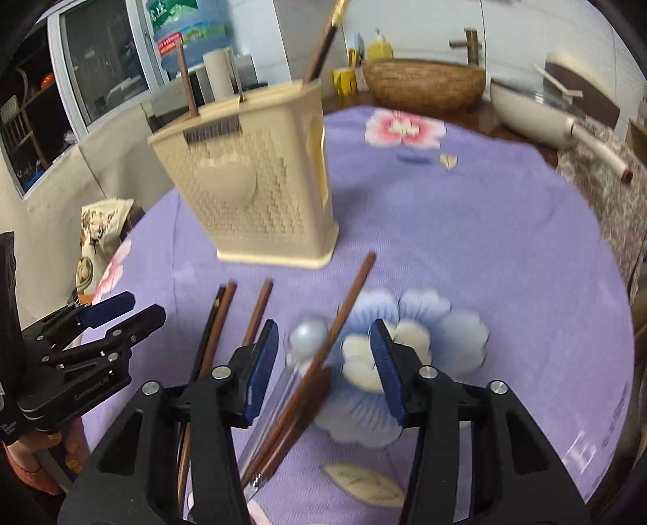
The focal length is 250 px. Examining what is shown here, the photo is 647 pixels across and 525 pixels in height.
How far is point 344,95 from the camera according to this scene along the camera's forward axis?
786 mm

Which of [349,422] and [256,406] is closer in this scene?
[256,406]

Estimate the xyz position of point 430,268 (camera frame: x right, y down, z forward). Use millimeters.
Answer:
(95, 7, 207)

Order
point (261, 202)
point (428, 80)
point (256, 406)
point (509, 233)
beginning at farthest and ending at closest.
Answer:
1. point (428, 80)
2. point (509, 233)
3. point (261, 202)
4. point (256, 406)

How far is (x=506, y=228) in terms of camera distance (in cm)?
21.6

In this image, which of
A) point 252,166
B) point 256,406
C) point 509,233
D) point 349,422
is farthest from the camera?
point 509,233

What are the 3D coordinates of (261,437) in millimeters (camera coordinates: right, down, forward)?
(-42, 122, 136)

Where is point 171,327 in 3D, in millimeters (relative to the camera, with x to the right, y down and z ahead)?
(-152, 67, 210)

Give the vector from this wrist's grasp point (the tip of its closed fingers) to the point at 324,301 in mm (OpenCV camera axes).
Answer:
(0, -3, 77)

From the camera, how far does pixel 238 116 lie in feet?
0.429

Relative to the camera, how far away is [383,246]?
0.235 m

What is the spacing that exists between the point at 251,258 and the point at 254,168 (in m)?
0.111

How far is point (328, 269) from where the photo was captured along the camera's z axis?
22.8cm

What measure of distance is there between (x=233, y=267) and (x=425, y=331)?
0.636ft

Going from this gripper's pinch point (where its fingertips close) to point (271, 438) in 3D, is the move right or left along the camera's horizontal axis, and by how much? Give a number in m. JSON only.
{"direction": "left", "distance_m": 0.036}

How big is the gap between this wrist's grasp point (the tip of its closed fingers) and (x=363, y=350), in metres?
0.058

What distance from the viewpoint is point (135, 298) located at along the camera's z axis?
24.5 cm

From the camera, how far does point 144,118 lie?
2.215ft

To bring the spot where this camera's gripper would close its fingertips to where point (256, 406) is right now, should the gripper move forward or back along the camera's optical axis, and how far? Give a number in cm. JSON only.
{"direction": "back", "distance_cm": 5.8}

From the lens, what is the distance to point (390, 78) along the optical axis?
0.493 metres

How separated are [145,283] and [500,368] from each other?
380 mm

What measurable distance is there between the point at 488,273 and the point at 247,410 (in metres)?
0.214

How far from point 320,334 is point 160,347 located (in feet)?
0.528

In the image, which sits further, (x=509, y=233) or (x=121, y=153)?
(x=121, y=153)

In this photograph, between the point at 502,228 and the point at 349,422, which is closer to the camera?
the point at 349,422

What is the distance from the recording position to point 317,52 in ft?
0.463

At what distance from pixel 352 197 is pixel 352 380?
0.702 ft
